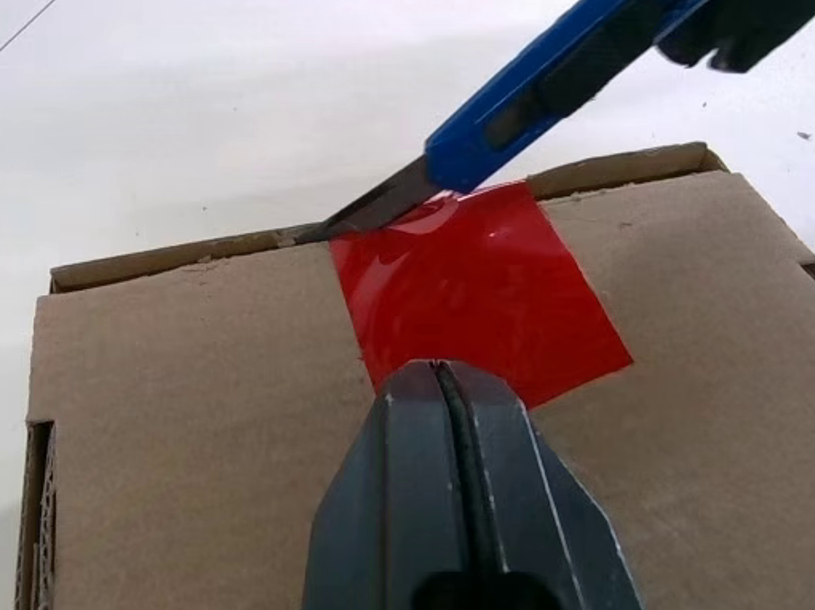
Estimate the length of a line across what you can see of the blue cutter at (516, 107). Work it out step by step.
Actual span ≈ 1.5 cm
Edge pixels: (493, 78), (539, 135)
Apparent span = √((539 − 493)² + (135 − 78)²) = 73 px
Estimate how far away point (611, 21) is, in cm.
11.6
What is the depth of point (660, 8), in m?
0.116
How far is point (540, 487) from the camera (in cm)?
6.5
